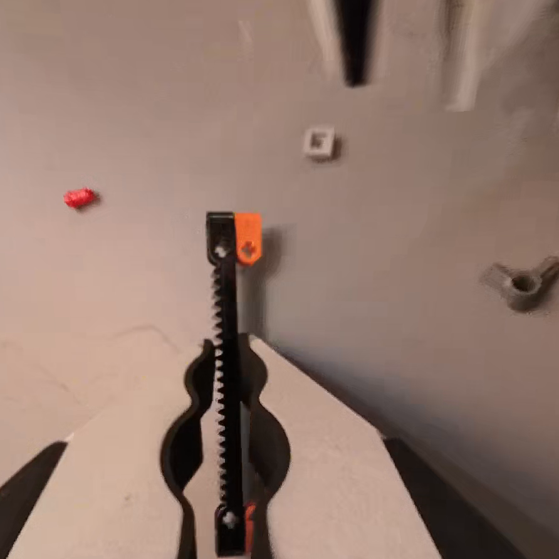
Give me the range from the camera to the spot at (45, 386). (Unit: cm) -> Approximately 17.4 cm.
Where along the depth axis is the grey three-armed connector at (522, 282), counting from the camera in cm? -> Approximately 14.7 cm.
Give the depth of the spot at (394, 471) relative to the camera. (Unit: cm) -> Approximately 8.4 cm.
Hey, which is nearer the camera, the small grey square at (320, 143) or the spot at (359, 4)? -> The spot at (359, 4).
Is the spot at (254, 180) set back farther from the camera than the spot at (359, 489)? (Y/N) -> Y.
what is distance of the spot at (92, 496) to the camera
(Unit: cm) -> Approximately 7.4 cm.
The spot at (536, 132) is how far from the camera in cm? -> Approximately 16.0 cm.
